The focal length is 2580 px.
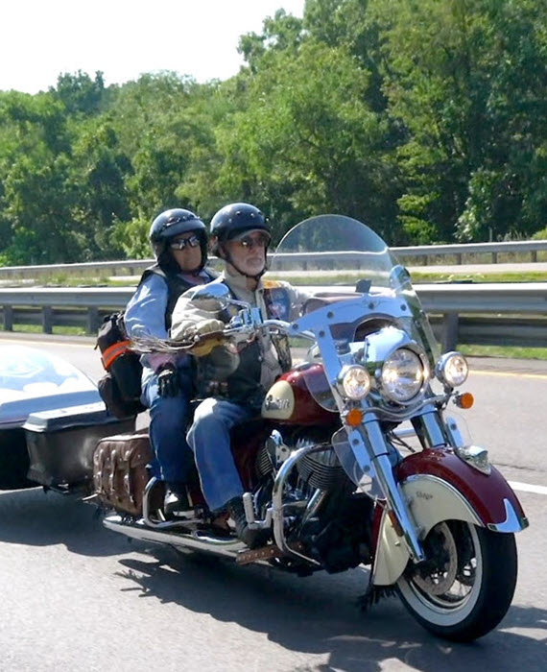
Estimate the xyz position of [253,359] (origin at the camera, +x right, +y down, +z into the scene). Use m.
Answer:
(-0.09, 0.10, 11.30)

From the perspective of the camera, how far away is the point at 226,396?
11.4 meters

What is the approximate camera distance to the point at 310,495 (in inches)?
411

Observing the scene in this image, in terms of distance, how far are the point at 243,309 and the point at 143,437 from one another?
7.46ft

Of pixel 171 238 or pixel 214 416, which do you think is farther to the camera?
pixel 171 238

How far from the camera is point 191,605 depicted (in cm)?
1158

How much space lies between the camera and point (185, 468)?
11.8 metres

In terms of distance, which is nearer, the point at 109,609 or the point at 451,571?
the point at 451,571

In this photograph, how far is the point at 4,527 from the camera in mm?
15086

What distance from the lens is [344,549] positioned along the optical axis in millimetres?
10258

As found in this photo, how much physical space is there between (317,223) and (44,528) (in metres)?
4.04

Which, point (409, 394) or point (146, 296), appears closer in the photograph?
point (409, 394)

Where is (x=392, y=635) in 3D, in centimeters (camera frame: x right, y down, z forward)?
(47, 119, 1026)

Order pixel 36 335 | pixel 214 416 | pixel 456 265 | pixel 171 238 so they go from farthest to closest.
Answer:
pixel 456 265
pixel 36 335
pixel 171 238
pixel 214 416

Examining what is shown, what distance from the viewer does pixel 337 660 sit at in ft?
32.1

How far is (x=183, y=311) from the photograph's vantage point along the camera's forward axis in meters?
11.3

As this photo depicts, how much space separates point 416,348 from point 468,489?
0.81 m

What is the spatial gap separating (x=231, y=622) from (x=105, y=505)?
2.52m

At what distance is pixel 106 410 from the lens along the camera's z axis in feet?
48.3

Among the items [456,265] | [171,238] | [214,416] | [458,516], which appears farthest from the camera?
[456,265]

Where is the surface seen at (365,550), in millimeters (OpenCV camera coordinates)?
(367, 858, 10336)

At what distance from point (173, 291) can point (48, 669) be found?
3.43 meters

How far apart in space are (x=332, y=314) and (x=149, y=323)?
95.5 inches
